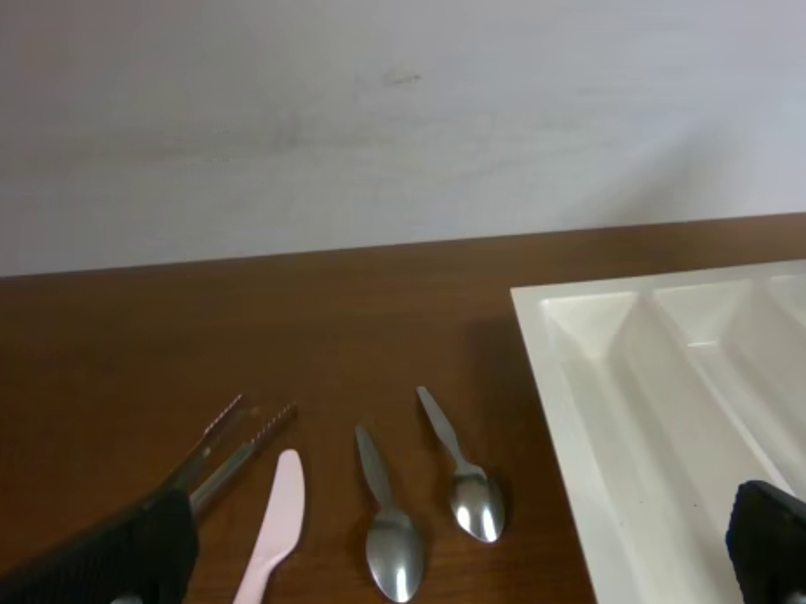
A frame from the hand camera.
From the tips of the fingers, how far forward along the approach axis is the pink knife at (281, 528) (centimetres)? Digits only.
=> 15.0
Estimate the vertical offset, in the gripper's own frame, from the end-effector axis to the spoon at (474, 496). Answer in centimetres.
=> 14.5 down
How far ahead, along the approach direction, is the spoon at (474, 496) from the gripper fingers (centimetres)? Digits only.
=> 15.4
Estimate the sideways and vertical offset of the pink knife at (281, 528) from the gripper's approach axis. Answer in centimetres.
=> 9.9 left, then 16.4 down
